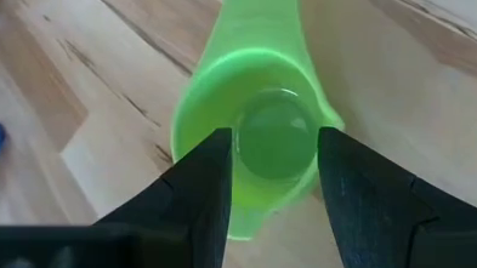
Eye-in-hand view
The distance from the gripper fingertips to the green measuring cup located at (x=254, y=93) is what? 0.050m.
